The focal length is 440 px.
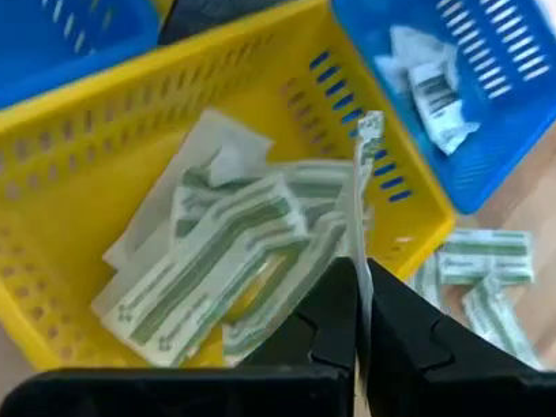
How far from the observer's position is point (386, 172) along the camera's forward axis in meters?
0.20

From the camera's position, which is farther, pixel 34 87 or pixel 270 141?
pixel 270 141

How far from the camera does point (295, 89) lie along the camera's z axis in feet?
0.69

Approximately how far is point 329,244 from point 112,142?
96 millimetres

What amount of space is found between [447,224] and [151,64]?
13.0 cm

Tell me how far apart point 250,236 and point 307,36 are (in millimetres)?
89

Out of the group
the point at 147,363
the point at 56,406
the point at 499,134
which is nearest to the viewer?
the point at 56,406

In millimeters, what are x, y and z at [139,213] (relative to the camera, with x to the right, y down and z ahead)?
(-53, 2, 177)

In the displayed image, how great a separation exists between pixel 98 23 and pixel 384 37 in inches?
6.58

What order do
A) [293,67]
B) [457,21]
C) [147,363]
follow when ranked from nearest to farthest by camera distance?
[147,363]
[293,67]
[457,21]

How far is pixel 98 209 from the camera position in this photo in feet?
0.58

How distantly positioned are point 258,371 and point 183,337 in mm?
145

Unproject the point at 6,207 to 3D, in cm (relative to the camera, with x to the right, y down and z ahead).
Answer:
(-9.3, 0.0, 15.8)

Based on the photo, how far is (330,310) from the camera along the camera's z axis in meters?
0.07

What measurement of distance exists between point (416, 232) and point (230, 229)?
0.259 ft

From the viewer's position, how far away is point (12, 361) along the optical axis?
159 mm

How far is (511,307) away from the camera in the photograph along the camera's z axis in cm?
27.1

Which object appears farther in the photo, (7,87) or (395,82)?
(395,82)

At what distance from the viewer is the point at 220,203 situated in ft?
0.56

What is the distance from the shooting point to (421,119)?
253 millimetres

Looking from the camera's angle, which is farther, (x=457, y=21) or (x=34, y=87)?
(x=457, y=21)

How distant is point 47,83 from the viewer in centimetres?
12.7

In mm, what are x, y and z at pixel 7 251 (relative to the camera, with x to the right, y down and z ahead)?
(-82, 13, 140)
